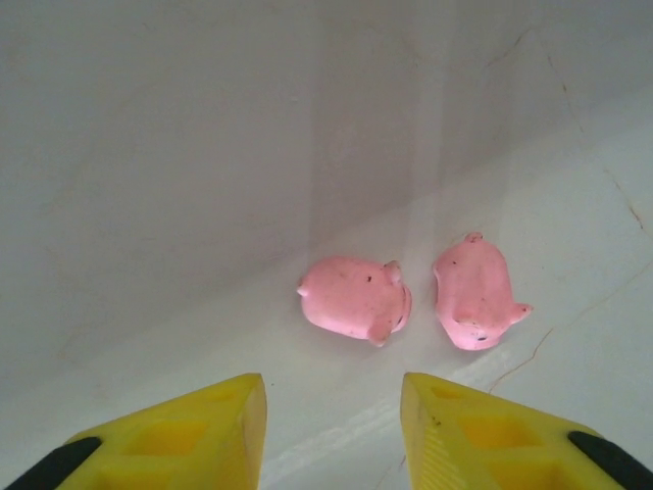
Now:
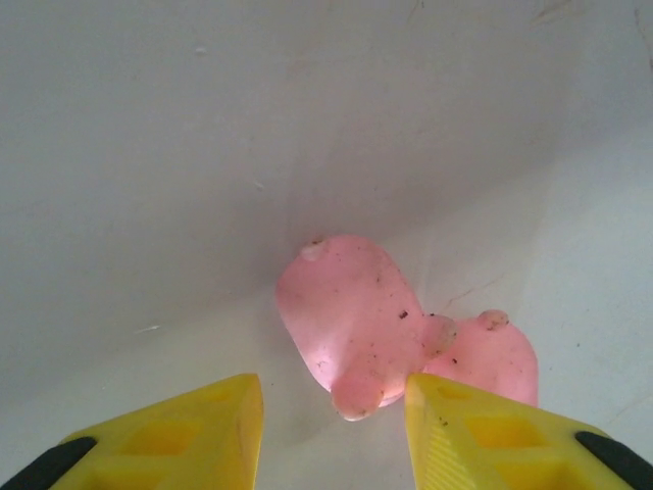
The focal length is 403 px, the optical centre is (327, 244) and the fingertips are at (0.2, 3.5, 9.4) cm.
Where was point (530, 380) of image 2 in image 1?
[502, 269]
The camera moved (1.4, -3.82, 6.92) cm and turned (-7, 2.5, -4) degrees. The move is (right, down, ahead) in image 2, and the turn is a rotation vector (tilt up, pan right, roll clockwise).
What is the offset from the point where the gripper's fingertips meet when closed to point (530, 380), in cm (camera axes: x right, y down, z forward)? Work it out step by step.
Match in image 1: (502, 269)
Lens distortion: small
Corrected for the turn = (502, 269) rotated by (7, -2.5, 4) degrees = (481, 231)
Disparity in y = 231 − 380 = -149 px
Pixels from centre = 231 − 244 = -13 px
Depth = (focal length × move down − pixels from centre × move ahead) / disparity = (403 × (-3.82) − (-13) × 6.92) / (-149) = (-1539.46 − (-89.96)) / (-149) = -1449.5 / (-149) = 9.7 cm
Right of the camera = (x − centre x) × depth / focal length = (530 − 327) × 9.7 / 403 = 4.9 cm
Down from the camera = (y − centre y) × depth / focal length = (380 − 244) × 9.7 / 403 = 3.3 cm
Offset = (right, down, depth) − fingertips = (4.9, 3.3, 9.7) − (0.2, 3.5, 9.4) = (4.7, -0.2, 0.3) cm
Between the fingers? maybe
